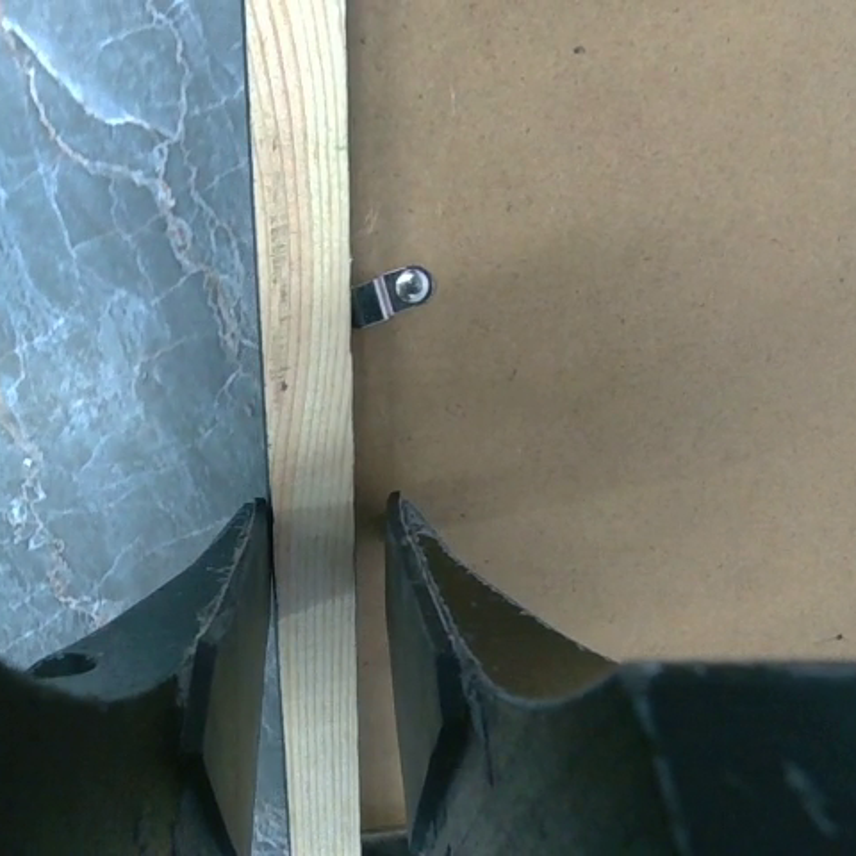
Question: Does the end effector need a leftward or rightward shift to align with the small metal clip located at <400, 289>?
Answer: Right.

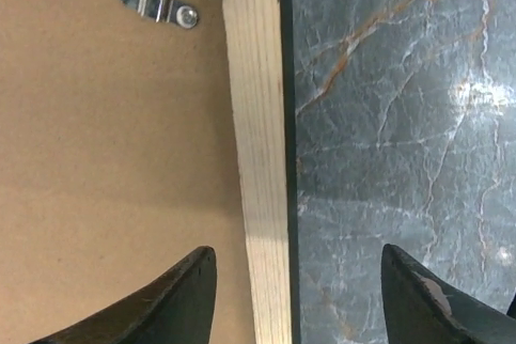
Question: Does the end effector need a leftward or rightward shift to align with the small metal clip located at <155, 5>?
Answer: Left.

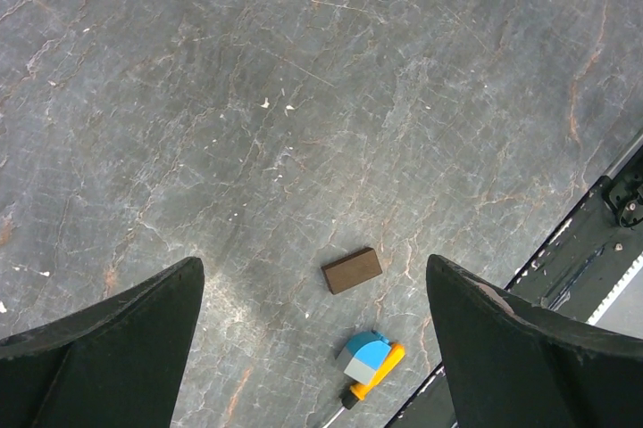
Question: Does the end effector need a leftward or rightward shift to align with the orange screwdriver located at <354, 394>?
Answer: Right.

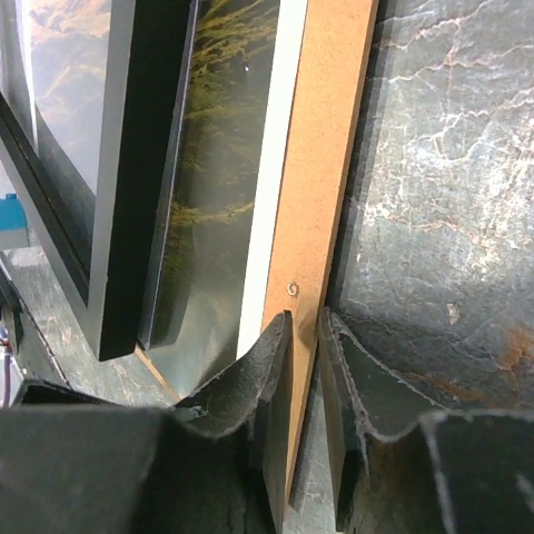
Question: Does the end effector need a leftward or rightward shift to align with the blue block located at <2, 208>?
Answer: Left.

